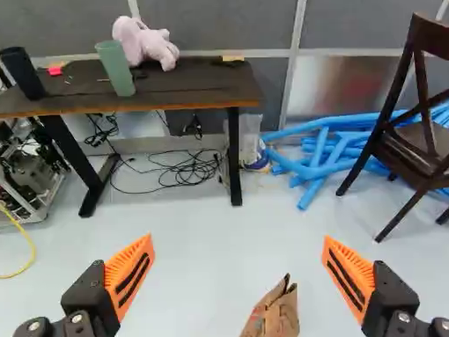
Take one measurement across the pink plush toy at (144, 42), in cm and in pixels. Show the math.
Actual size ≈ 28.1 cm
Edges: (115, 40), (177, 46)
Size in the image = √((177 - 115)² + (46 - 40)²) = 62 px
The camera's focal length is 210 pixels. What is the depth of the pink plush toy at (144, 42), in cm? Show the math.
Distance from the camera = focal length × actual size / size in the image = 210 × 28.1 / 62 = 95.2 cm
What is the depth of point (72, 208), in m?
1.244
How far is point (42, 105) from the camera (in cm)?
76.6
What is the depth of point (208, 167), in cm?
151.6
